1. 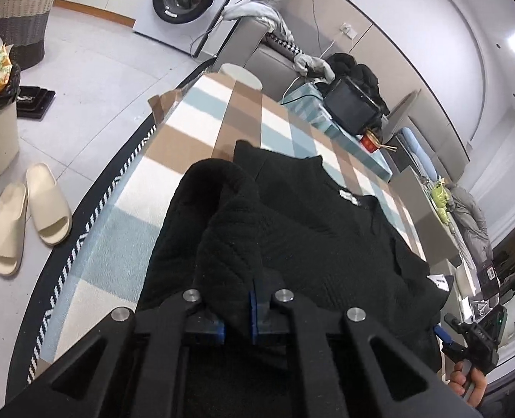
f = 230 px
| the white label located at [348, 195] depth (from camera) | 0.45 metres. |
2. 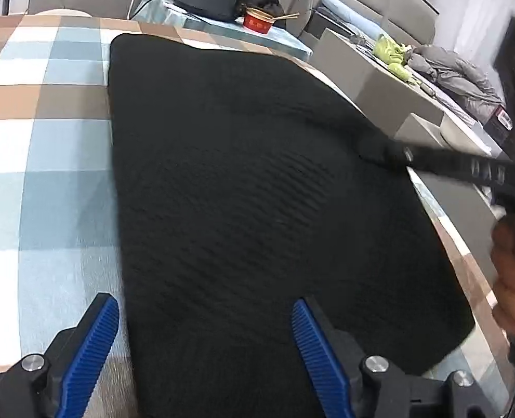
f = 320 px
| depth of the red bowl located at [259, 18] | 1.20 metres. |
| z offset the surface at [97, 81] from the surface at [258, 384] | 0.17 metres. |
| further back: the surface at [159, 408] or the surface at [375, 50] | The surface at [375, 50]. |
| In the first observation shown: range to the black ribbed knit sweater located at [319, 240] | 0.29 metres. |
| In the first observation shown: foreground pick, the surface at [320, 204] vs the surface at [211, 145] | The surface at [211, 145]. |
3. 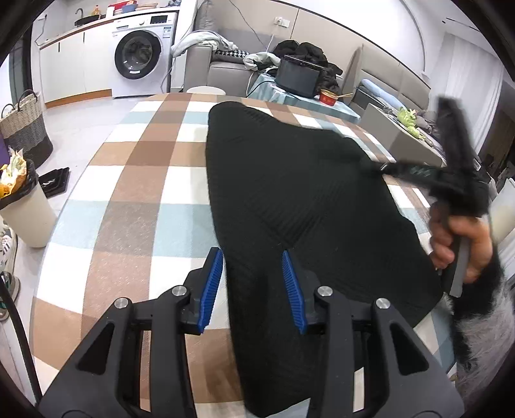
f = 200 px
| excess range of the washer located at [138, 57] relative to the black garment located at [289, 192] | 1.21 metres. |
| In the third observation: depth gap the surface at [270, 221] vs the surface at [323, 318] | 0.12 metres. |
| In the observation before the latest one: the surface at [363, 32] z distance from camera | 2.68 metres. |
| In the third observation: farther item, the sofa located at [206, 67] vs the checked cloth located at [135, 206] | The sofa. |
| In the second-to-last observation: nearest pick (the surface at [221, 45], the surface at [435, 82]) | The surface at [221, 45]. |
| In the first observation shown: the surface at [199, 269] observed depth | 0.09 metres. |
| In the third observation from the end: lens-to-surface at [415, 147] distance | 2.57 metres. |
